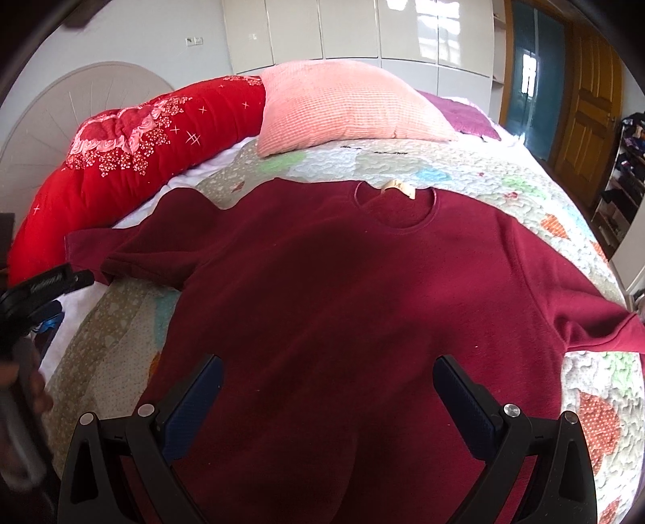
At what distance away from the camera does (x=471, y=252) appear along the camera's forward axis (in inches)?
8.40

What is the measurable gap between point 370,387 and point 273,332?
7.9cm

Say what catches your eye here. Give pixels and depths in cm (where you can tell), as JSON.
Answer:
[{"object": "rolled bright red quilt", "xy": [133, 161], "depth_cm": 31.7}, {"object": "dark red short-sleeved shirt", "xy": [343, 298], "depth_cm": 18.8}, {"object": "quilted bedspread", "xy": [504, 190], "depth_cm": 29.2}, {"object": "wooden door", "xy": [585, 105]}, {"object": "pink pillow", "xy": [347, 109], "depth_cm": 37.3}]

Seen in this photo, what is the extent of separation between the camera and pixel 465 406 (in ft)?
0.242

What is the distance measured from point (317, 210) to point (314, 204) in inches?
0.54

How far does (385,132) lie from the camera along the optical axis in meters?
0.420

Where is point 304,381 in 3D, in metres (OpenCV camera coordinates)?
(-0.012, 0.061, 0.150)

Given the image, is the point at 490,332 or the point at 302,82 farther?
the point at 302,82

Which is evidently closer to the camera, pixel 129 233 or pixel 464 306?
pixel 464 306

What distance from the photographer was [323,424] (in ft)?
0.427

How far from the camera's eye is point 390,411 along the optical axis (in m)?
0.133

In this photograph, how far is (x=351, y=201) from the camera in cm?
27.3

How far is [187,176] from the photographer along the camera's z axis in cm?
44.0

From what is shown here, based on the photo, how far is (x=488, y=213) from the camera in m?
0.250

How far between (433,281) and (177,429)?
7.69 inches

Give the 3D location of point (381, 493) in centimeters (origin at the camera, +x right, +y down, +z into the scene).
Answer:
(3.2, 11.7, 10.1)

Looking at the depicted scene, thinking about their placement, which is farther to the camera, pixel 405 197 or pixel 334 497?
pixel 405 197

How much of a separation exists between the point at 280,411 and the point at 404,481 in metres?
0.087
